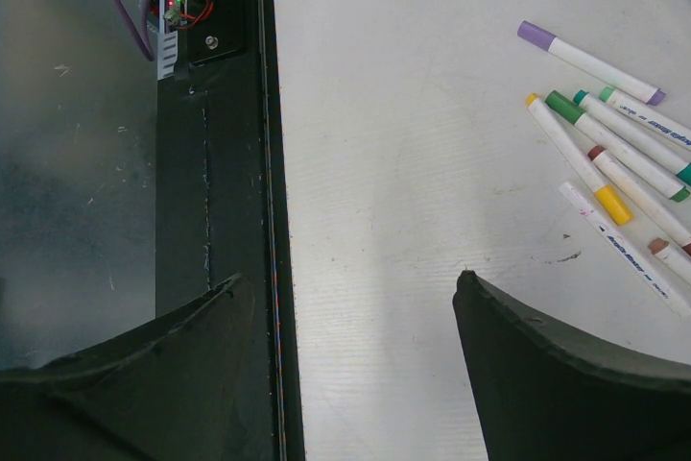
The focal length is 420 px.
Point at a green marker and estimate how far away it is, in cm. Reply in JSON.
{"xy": [665, 182], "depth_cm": 29.2}
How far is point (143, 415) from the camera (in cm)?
7.4
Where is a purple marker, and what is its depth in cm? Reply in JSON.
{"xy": [537, 36], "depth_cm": 33.8}
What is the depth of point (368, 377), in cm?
34.9
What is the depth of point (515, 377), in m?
0.10
